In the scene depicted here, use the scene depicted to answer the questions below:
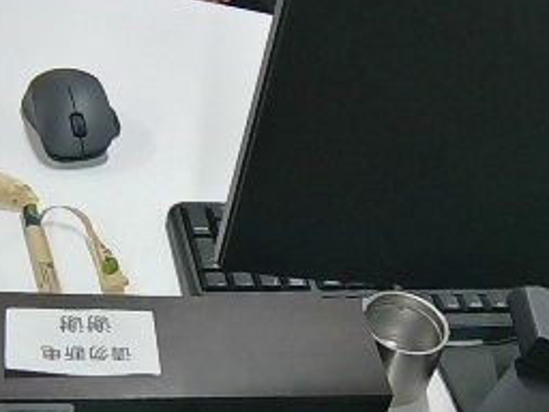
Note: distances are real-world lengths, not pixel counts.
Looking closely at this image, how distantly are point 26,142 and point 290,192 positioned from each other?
0.379 m

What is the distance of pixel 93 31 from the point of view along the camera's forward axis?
947 millimetres

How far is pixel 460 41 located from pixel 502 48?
0.068ft

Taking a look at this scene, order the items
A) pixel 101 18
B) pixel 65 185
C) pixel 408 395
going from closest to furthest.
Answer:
1. pixel 408 395
2. pixel 65 185
3. pixel 101 18

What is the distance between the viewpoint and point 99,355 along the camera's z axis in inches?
20.72

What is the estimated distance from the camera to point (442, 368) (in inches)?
26.00

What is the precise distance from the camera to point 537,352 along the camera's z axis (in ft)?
2.007

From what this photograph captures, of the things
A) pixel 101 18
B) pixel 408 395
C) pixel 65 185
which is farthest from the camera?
pixel 101 18

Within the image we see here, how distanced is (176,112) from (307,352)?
1.182ft

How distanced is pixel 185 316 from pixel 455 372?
8.00 inches

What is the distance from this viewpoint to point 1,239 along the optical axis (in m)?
0.687

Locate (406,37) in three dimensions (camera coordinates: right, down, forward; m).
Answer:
(0.055, -0.070, 0.418)

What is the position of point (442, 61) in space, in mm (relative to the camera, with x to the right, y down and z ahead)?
(72, -62, 429)

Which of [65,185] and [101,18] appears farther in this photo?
[101,18]

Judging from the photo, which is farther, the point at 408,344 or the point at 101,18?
the point at 101,18

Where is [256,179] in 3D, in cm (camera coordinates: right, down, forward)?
(-0.8, -1.2, 45.9)

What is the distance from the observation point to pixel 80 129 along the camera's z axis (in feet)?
2.545

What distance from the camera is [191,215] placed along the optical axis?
72.4cm

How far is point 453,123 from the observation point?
453 mm

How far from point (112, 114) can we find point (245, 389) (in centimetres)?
34.2

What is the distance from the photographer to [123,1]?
39.67 inches

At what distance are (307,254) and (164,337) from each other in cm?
10.6
